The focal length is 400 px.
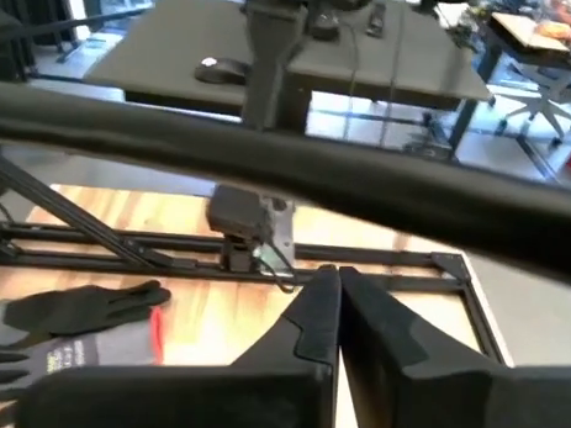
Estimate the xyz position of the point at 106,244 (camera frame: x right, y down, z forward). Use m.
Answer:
(-0.252, 0.043, 0.569)

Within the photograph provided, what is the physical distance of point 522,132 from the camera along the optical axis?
2.831m

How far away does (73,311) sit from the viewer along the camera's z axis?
0.501 metres

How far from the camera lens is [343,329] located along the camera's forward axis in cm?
8.5

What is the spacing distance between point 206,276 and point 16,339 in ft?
0.807

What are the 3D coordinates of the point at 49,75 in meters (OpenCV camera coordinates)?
(-1.504, -0.884, 2.578)

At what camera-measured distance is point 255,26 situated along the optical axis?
46.4 cm

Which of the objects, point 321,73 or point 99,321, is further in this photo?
point 321,73

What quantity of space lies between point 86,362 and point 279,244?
1.017 feet

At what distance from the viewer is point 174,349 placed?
0.529 m

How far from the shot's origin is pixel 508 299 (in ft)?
5.571

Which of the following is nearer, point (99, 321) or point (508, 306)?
point (99, 321)

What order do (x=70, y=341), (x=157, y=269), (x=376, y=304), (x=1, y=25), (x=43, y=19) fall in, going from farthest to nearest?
(x=43, y=19) → (x=1, y=25) → (x=157, y=269) → (x=70, y=341) → (x=376, y=304)

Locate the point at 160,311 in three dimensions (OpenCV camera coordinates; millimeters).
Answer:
(-175, 138, 568)

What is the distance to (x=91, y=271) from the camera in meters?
0.600

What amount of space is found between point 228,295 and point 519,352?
141.9cm

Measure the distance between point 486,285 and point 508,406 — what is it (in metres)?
1.948

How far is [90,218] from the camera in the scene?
553mm

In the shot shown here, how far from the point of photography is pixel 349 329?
3.32 inches

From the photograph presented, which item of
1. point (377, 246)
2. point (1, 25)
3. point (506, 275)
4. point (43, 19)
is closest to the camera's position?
point (377, 246)

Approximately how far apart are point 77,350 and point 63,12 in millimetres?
2768

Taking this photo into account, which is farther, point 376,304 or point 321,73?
point 321,73

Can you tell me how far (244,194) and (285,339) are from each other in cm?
47.4
